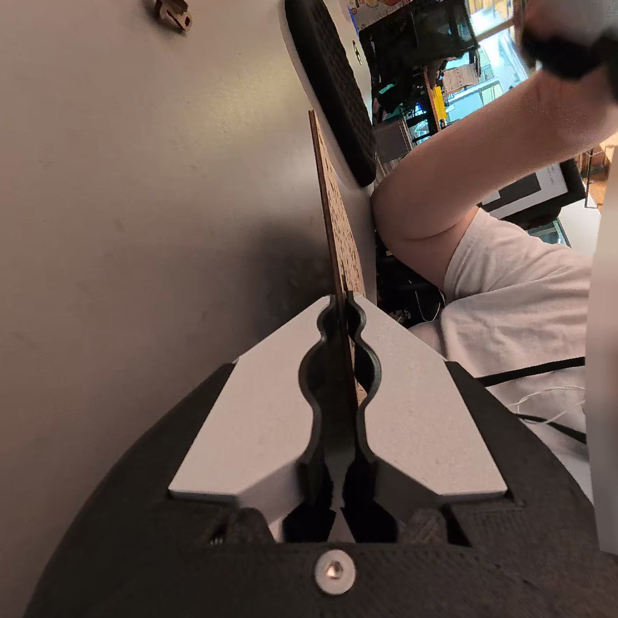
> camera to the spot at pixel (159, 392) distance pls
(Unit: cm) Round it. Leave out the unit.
12
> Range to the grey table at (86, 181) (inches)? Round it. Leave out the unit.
5
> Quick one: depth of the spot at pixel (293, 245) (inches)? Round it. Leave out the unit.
9
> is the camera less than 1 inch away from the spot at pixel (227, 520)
no
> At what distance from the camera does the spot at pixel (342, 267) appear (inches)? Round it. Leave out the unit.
6
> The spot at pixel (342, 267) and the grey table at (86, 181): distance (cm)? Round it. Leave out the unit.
9
